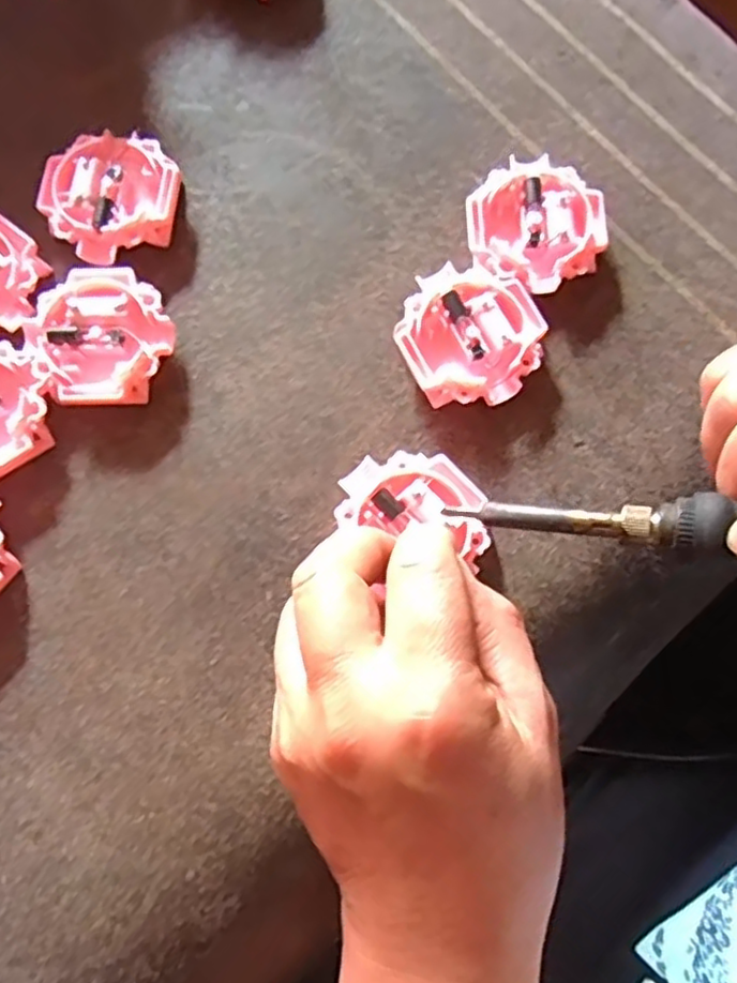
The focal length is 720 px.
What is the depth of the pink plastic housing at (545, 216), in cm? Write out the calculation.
Endpoints: (466, 224), (607, 224)
True size ~ 5.5 cm
Apparent size = 607 - 466 = 141 px
Depth = focal length * true size / apparent size = 720 * 5.5 / 141 = 28.1 cm
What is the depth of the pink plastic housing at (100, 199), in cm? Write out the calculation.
Endpoints: (36, 198), (179, 198)
True size ~ 5.7 cm
Apparent size = 179 - 36 = 143 px
Depth = focal length * true size / apparent size = 720 * 5.7 / 143 = 28.7 cm
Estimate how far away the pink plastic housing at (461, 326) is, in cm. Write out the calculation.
Endpoints: (393, 332), (547, 332)
True size ~ 5.9 cm
Apparent size = 547 - 393 = 154 px
Depth = focal length * true size / apparent size = 720 * 5.9 / 154 = 27.6 cm
